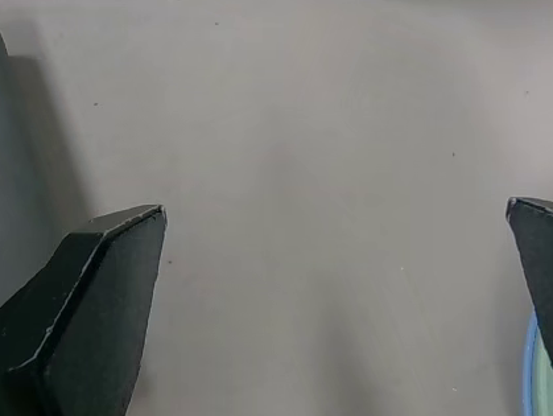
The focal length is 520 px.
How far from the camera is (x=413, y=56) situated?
0.798 ft

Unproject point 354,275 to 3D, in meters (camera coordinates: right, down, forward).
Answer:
(0.029, 0.025, 0.193)

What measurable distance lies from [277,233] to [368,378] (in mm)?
59

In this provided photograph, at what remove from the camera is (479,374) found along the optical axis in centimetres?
18.5

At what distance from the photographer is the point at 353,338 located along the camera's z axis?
0.603ft

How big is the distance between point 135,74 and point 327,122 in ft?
0.275

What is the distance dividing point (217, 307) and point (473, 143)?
13.2 centimetres

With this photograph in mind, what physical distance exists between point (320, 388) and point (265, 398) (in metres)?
0.018

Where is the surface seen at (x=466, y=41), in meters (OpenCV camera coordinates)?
(0.095, -0.083, 0.253)

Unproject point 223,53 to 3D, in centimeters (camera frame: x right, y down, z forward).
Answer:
(-2.4, -6.9, 22.6)

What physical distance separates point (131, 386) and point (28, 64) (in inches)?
6.72

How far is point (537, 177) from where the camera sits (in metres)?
0.226

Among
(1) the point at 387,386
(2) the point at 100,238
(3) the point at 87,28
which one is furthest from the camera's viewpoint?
(3) the point at 87,28

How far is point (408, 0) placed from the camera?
25.8 centimetres

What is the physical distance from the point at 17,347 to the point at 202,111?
162mm

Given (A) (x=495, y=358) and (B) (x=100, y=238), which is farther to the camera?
(A) (x=495, y=358)

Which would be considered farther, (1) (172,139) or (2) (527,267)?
(1) (172,139)

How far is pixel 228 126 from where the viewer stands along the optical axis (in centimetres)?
21.1

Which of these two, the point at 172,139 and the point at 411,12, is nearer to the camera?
the point at 172,139

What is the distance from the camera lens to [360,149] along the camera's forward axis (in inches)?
8.50

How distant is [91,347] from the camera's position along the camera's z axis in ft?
0.232

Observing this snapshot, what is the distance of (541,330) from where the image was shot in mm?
93

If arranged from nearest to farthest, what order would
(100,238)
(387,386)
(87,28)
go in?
(100,238), (387,386), (87,28)
